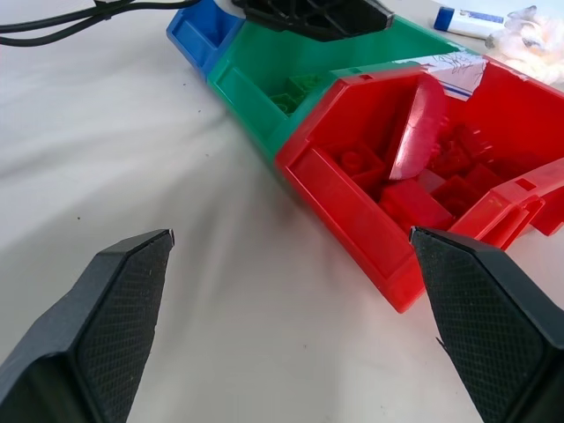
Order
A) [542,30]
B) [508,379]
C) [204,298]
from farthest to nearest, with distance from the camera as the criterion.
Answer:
[542,30]
[204,298]
[508,379]

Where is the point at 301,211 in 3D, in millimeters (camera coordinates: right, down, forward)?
(16, 0, 230)

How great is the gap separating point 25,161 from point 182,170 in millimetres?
120

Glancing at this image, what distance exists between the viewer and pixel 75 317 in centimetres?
6.0

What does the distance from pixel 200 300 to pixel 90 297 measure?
12.5 centimetres

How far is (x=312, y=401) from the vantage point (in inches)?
5.95

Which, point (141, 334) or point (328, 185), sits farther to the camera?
point (328, 185)

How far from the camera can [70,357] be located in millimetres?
55

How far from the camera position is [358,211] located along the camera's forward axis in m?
0.187

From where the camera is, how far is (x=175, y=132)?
0.961ft

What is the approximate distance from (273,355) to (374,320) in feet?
0.181

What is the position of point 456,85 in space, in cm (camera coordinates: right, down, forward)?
(13.1, -9.1, 25.3)

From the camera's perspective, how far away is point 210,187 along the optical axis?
0.809 ft

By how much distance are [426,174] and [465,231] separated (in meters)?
0.087

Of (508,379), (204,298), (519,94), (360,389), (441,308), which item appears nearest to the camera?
(508,379)

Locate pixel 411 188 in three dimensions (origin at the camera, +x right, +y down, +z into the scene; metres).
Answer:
(0.079, -0.013, 0.205)

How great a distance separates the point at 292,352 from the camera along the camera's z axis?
0.167 meters

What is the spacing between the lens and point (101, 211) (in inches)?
8.94

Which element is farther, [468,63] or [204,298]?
[468,63]

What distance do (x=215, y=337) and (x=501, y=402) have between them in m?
0.131

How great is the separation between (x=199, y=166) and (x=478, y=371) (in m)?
0.226

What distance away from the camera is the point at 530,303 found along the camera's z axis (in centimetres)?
6.2

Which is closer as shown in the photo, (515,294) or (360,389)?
(515,294)
